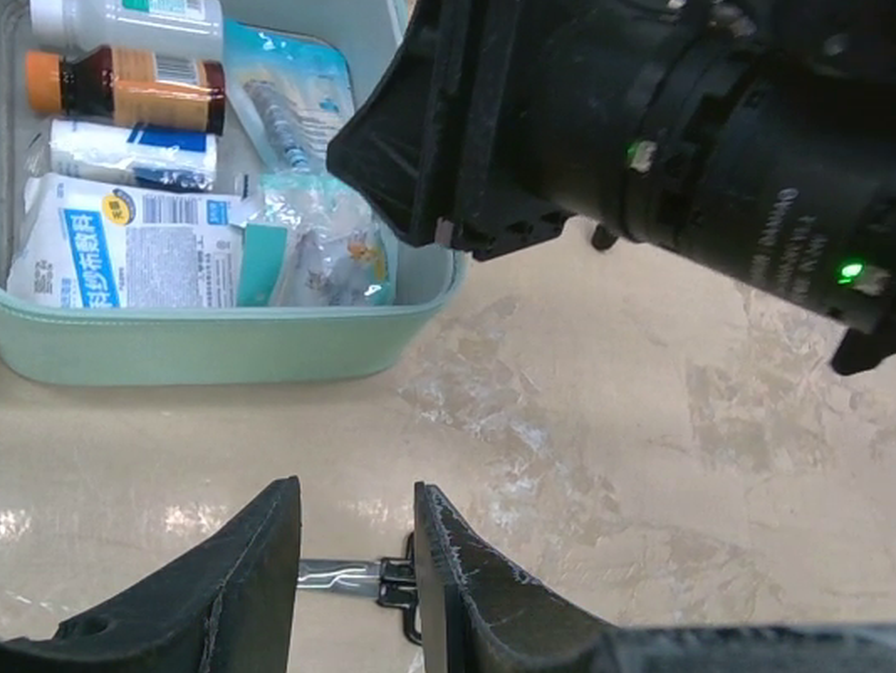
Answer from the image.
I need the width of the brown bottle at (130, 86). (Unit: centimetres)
3.9 centimetres
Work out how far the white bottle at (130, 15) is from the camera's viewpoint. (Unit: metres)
0.355 metres
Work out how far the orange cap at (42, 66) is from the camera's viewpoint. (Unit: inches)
13.0 inches
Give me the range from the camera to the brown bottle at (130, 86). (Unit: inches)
13.4 inches
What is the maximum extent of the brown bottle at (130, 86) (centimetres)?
9.8 centimetres
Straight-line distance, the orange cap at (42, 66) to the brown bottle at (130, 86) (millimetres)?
43 millimetres
